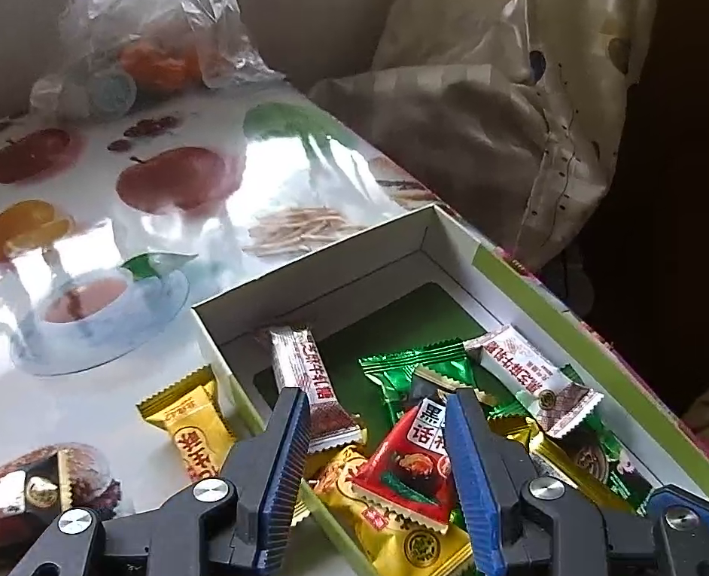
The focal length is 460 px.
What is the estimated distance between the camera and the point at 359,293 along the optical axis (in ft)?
0.820

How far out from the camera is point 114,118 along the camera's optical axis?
1.180 feet

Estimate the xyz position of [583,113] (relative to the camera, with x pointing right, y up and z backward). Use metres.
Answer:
(0.286, 0.220, -0.502)

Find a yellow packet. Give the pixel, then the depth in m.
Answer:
[189,420], 0.173 m

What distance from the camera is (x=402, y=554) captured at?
142 mm

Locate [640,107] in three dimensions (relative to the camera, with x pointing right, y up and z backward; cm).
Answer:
(48.7, 31.0, -63.9)

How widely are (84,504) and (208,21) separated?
1.134 ft

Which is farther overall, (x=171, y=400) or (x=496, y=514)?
(x=171, y=400)

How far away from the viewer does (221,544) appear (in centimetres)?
6.9

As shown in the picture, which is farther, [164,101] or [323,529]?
[164,101]

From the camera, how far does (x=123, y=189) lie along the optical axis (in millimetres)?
295

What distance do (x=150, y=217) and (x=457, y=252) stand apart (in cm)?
19.3

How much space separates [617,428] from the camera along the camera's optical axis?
0.663 ft

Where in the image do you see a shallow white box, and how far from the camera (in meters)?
[317,284], 0.235 meters

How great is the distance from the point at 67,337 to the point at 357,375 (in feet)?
0.505

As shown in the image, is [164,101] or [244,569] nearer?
[244,569]

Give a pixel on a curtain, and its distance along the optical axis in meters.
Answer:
[527, 44], 0.466 meters

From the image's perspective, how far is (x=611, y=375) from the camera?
19.7 centimetres

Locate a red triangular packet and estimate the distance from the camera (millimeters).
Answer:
[403, 476], 160 millimeters

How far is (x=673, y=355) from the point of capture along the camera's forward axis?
79.7cm

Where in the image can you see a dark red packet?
[16,503]

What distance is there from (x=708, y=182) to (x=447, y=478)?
0.819 m
